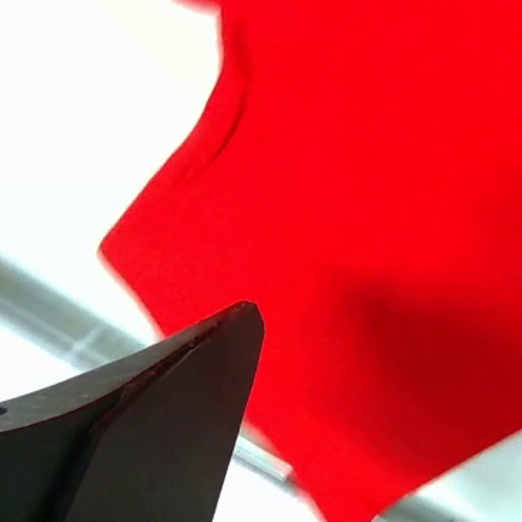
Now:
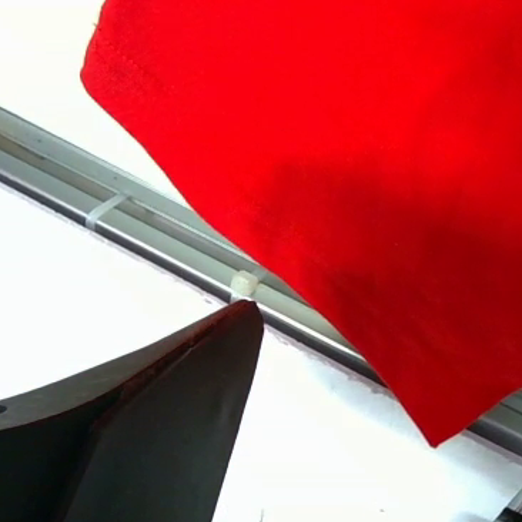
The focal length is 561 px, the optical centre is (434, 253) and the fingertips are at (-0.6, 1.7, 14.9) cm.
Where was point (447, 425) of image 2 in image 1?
out of view
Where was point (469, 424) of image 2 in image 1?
[371, 521]
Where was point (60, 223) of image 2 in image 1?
[45, 352]
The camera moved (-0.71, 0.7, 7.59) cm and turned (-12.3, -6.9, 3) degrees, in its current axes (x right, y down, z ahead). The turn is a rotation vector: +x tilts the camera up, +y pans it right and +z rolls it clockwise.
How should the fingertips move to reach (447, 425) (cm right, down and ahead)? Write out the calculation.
Same point in image 1: out of view, so can't triangulate
Depth by eye ≈ 18.7 cm
Right of the camera = (x − centre x) × depth / focal length = (447 − 434) × 18.7 / 561 = 0.4 cm
Down from the camera = (y − centre y) × depth / focal length = (425 − 253) × 18.7 / 561 = 5.7 cm
From the fingertips = (right, down, depth) − fingertips = (0.4, 5.7, 18.7) − (-0.6, 1.7, 14.9) = (1.0, 4.0, 3.8) cm
If I closed now, would that point be between the fingertips? no
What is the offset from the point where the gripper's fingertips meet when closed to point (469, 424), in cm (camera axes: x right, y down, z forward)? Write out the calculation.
Same point in image 1: (371, 521)
Lens distortion: too large to triangulate
Depth by eye ≈ 18.5 cm
Right of the camera = (x − centre x) × depth / focal length = (469 − 434) × 18.5 / 561 = 1.2 cm
Down from the camera = (y − centre y) × depth / focal length = (424 − 253) × 18.5 / 561 = 5.6 cm
From the fingertips = (right, down, depth) − fingertips = (1.2, 5.6, 18.5) − (-0.6, 1.7, 14.9) = (1.8, 3.9, 3.6) cm
If I closed now, would that point be between the fingertips? no
